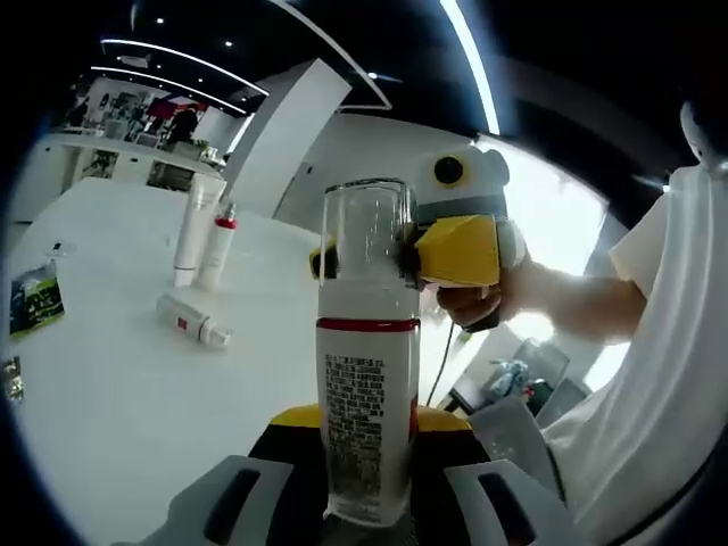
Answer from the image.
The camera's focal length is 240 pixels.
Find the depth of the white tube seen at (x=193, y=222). 27.6 cm
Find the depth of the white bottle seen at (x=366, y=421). 6.8 cm
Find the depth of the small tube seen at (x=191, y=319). 24.5 cm
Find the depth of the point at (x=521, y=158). 198.6 cm
